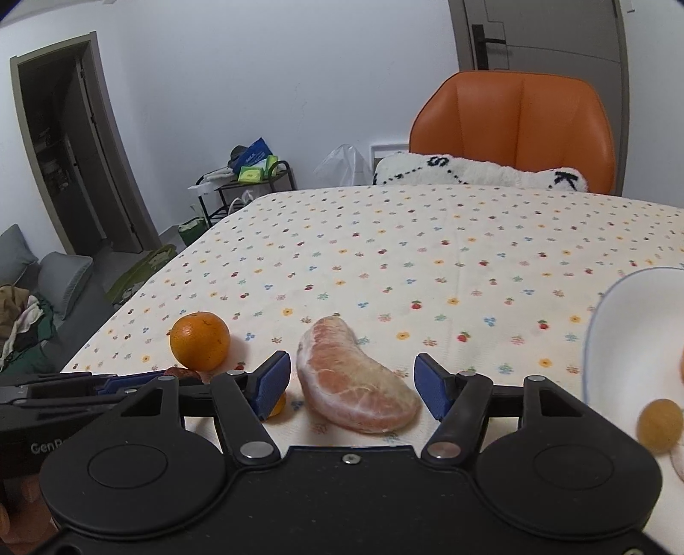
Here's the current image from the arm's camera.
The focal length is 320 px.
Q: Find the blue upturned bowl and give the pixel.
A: blue upturned bowl not found
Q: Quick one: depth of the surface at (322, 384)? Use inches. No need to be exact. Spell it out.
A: six inches
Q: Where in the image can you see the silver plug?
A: not in this picture
